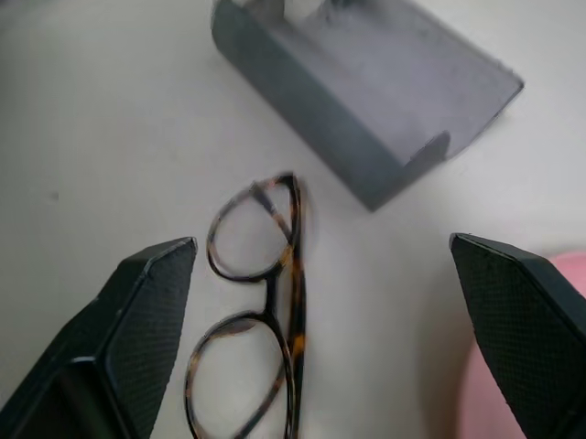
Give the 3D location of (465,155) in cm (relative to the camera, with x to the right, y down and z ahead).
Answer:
(10.5, -3.8, 21.4)

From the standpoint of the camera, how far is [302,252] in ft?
0.574

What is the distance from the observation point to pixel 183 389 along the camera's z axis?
14.4 cm

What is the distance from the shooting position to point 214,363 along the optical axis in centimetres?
14.9

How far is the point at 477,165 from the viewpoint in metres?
0.211

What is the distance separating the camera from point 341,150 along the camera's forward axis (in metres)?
0.184

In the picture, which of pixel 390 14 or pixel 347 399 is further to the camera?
pixel 390 14

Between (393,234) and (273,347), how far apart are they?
0.082 meters

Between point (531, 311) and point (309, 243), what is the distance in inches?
4.56

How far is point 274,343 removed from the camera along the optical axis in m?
0.155

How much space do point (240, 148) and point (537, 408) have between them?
17.1 centimetres

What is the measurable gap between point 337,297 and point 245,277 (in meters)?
0.043

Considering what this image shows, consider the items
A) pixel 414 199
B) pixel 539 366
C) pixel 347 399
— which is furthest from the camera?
pixel 414 199

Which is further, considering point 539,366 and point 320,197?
point 320,197

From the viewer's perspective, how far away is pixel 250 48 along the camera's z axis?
0.206m

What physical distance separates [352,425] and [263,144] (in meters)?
0.145

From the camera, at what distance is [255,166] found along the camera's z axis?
0.197 metres

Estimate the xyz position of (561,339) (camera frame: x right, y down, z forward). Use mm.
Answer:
(46, 20, 61)

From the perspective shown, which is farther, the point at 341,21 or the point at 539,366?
the point at 341,21

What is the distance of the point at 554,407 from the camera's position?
2.43 inches

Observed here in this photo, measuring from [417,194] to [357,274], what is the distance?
6.1 cm

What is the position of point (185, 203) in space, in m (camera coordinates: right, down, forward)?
(-0.052, -0.008, 0.182)

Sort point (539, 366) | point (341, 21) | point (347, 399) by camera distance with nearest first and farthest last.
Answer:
point (539, 366) < point (347, 399) < point (341, 21)
